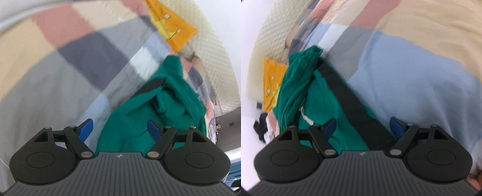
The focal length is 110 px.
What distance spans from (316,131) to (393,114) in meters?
0.098

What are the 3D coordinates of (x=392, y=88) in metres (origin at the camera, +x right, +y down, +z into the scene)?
(0.040, -0.006, 0.149)

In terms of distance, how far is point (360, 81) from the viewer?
196mm

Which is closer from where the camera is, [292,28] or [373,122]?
[373,122]

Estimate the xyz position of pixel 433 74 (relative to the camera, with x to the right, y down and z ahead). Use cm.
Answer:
(8.2, -2.2, 11.1)

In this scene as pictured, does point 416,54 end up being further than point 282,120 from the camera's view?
No

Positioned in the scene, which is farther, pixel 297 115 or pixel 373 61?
pixel 297 115

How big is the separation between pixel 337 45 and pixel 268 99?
3.654 feet

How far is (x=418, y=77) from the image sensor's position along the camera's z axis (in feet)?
0.407

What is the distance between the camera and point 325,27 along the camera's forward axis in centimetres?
49.8

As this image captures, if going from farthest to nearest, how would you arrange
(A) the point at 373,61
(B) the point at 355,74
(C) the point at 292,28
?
(C) the point at 292,28 → (B) the point at 355,74 → (A) the point at 373,61

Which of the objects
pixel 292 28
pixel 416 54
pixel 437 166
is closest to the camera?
pixel 437 166

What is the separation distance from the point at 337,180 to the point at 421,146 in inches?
2.00

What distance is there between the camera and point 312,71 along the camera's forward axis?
31.1cm

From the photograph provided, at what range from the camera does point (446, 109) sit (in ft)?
0.312

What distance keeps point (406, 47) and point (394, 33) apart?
4.4cm

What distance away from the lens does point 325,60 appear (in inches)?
13.27

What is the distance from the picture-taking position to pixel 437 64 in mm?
110

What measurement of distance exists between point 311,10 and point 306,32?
269mm

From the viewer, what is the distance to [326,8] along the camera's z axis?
1.784 ft

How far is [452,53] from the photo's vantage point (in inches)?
3.96

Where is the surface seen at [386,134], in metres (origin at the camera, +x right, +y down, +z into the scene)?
(0.027, 0.048, 0.122)

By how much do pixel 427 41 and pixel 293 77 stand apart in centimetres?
35.7
